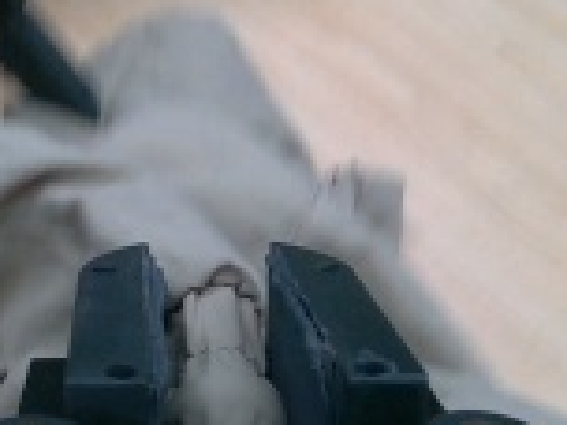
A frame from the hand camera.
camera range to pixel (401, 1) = 39.2 cm
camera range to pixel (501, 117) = 35.0 cm
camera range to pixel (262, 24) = 36.0 cm
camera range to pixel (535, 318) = 28.2 cm
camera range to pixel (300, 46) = 35.4 cm
